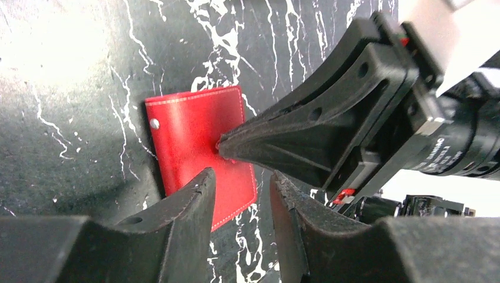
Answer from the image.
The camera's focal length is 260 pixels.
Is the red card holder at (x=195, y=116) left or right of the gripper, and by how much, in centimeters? Left by 3 cm.
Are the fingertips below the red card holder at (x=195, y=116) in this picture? Yes.
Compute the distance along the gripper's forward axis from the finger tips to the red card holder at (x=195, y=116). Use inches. ~2 in.
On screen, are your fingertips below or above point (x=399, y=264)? Above.
